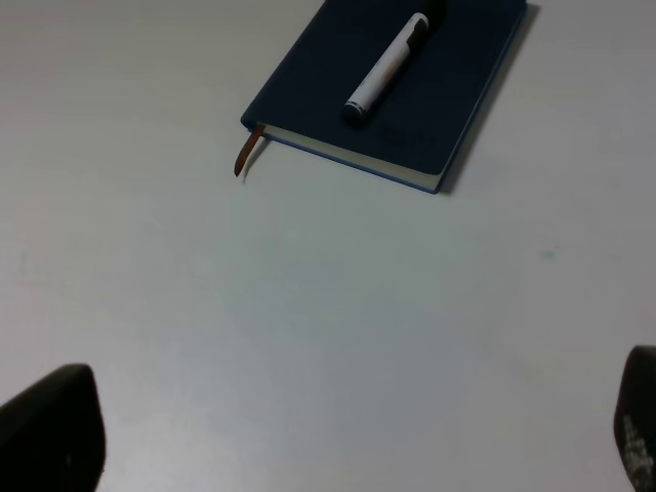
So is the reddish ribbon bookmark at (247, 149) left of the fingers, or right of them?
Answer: Going by the photo, left.
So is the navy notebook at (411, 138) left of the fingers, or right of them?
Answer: Going by the photo, right.
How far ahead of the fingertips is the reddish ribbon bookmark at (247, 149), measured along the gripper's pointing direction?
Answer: Around 32.4 cm to go.
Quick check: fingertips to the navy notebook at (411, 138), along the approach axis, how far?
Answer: 31.4 cm.
